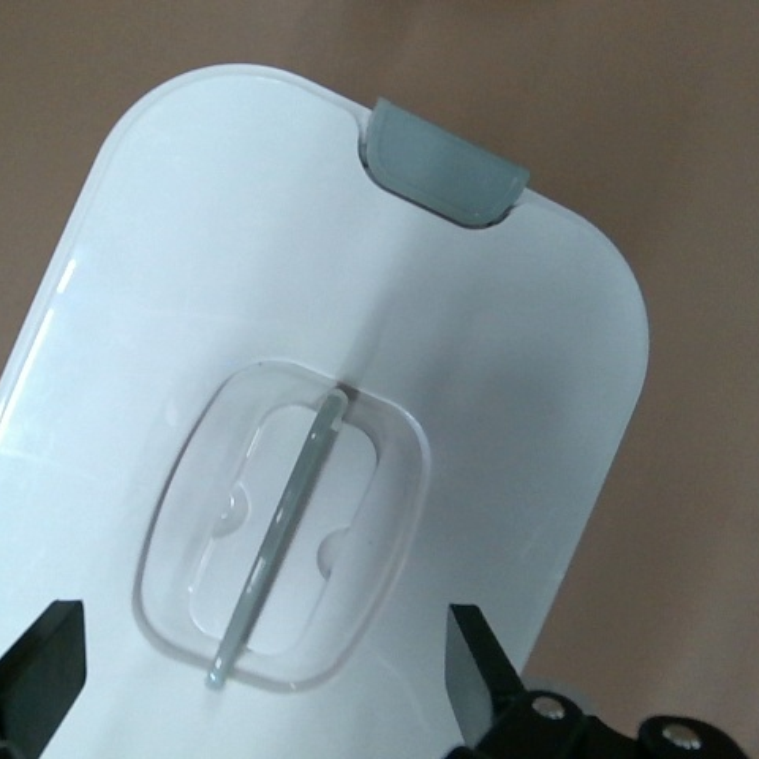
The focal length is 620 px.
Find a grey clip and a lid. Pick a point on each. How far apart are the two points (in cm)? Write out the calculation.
Grey clip: pixel (419, 162), depth ~ 23.5 cm
Lid: pixel (321, 391), depth ~ 24.4 cm
Gap in the image plane ~ 9.6 cm
Depth gap = 24.4 - 23.5 = 0.9 cm
Distance = sqrt(gap in the image plane**2 + depth gap**2) = sqrt(9.6**2 + 0.9**2) = 9.6 cm
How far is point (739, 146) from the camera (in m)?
0.363
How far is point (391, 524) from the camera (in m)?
0.251
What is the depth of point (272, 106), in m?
0.233
